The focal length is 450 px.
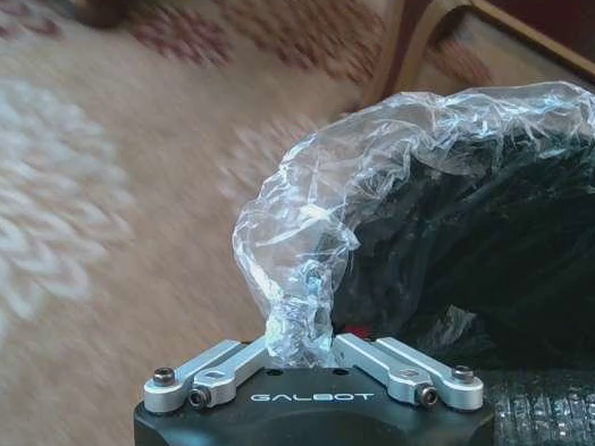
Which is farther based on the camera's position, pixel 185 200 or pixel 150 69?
pixel 150 69

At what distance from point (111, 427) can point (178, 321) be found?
13.2 cm

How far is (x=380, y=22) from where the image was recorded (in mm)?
1367

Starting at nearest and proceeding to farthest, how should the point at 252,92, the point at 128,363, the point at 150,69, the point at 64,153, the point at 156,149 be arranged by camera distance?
the point at 128,363
the point at 64,153
the point at 156,149
the point at 150,69
the point at 252,92

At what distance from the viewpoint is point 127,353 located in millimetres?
466

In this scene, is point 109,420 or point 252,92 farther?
point 252,92

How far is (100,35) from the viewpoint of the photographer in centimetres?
80.5

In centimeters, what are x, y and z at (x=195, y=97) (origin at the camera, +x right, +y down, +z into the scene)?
(-18.2, -22.6, 79.3)

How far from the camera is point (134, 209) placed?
58.8cm

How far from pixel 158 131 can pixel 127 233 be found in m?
0.212

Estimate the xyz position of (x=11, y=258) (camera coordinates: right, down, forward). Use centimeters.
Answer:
(-32.0, 3.9, 48.3)

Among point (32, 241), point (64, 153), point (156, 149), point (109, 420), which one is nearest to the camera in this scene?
point (109, 420)

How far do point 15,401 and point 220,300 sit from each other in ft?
0.775

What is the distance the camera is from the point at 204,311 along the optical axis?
0.532 metres

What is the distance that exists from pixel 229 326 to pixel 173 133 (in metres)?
0.343

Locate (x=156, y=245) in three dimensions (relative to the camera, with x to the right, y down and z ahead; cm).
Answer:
(-18.2, 2.9, 56.5)

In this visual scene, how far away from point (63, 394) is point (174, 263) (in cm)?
19.4

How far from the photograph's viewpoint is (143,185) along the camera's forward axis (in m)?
0.620

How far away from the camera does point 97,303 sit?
0.487 metres

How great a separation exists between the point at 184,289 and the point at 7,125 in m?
0.346

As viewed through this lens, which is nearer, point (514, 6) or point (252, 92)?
point (514, 6)

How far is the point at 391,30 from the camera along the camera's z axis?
2.365 ft

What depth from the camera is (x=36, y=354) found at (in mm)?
431
